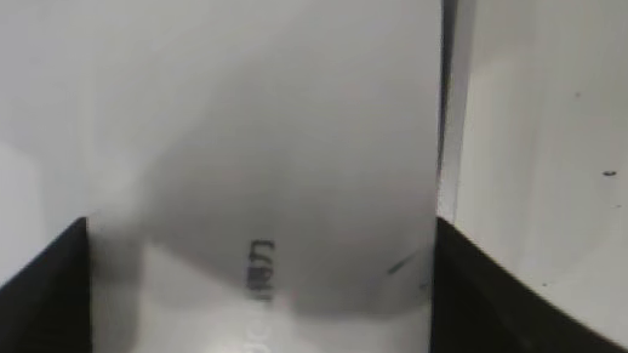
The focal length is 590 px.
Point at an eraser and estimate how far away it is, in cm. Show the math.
Position in the image: (262, 101)
Edge pixels: (94, 179), (435, 180)
Size in pixels = √((435 - 94)² + (180 - 179)²) = 341 px
True size ≈ 6.0 cm
Depth = focal length · true size / size in pixels = 590 · 6.0 / 341 = 10.4 cm
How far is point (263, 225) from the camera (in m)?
0.10
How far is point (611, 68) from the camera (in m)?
0.16
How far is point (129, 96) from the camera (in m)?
0.10
